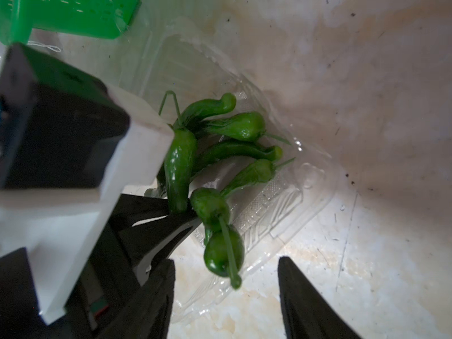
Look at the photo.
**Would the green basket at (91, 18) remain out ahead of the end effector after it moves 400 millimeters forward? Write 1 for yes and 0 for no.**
0

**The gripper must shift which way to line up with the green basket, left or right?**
left

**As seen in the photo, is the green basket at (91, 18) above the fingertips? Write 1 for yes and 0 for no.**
1

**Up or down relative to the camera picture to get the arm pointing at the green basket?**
up

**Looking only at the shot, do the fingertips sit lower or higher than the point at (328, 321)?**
higher

